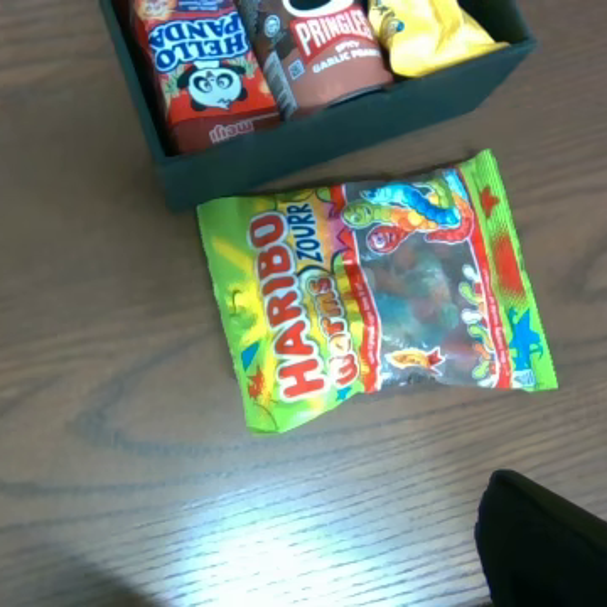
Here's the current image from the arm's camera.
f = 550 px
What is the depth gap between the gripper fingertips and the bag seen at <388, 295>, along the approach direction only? 20.0 cm
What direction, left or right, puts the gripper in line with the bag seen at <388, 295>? Right
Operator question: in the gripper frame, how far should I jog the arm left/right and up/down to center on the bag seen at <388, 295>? Right by 9.0 cm; down by 5.6 cm
